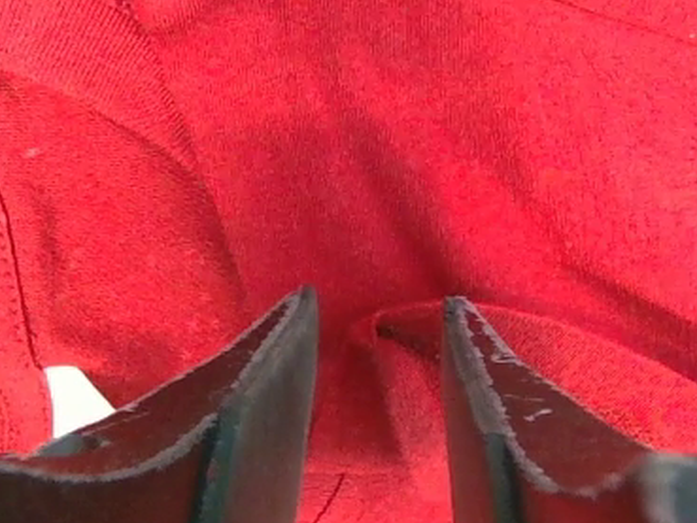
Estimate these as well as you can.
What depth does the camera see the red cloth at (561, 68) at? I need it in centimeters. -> 16.2 cm.
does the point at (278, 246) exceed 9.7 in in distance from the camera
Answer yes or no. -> No
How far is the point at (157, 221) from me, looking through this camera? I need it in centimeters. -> Maybe 15.6 cm.
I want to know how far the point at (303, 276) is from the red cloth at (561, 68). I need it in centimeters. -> Straight line: 7.5 cm.
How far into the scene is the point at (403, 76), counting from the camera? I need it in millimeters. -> It's roughly 153 mm from the lens.
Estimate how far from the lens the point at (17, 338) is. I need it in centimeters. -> Somewhere near 15.7 cm.
